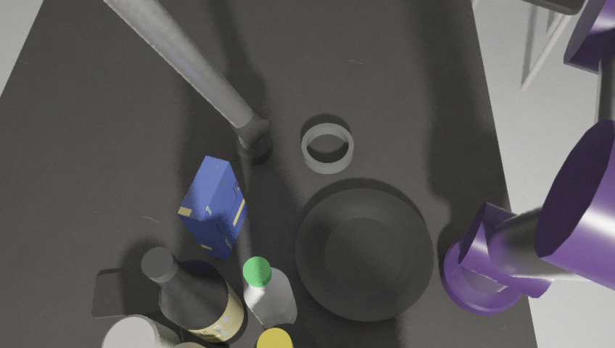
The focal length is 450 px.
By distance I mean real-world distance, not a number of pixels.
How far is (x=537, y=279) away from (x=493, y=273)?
0.162 feet

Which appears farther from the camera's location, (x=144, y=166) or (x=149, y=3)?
(x=144, y=166)

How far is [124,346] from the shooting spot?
1.859 feet

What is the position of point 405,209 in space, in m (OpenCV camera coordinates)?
(0.162, 0.058, 0.736)

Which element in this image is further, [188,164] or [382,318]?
[188,164]

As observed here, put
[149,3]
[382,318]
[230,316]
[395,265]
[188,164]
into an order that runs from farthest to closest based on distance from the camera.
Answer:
[188,164] → [395,265] → [382,318] → [230,316] → [149,3]

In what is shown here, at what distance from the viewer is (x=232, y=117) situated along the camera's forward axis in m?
0.681

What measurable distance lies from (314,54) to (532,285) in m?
0.606

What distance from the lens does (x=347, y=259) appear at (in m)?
0.716

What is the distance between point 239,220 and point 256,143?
0.448 ft

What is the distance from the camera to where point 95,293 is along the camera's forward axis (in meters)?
0.703

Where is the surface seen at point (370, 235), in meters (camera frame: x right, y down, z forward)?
(0.104, 0.101, 0.734)

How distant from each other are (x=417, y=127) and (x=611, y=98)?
52.7cm

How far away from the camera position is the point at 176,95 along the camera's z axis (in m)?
0.893

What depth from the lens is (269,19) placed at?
3.219 ft

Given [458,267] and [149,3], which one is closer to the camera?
[149,3]

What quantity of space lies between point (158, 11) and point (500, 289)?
22.49 inches

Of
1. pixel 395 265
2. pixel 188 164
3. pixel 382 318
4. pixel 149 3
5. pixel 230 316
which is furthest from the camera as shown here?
pixel 188 164

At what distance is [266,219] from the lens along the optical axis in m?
0.760

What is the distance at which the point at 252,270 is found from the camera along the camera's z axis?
48.3 cm

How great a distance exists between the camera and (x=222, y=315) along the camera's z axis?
0.541 m

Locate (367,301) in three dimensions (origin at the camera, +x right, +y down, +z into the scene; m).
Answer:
(0.091, 0.194, 0.679)

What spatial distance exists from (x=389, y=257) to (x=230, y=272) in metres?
0.257
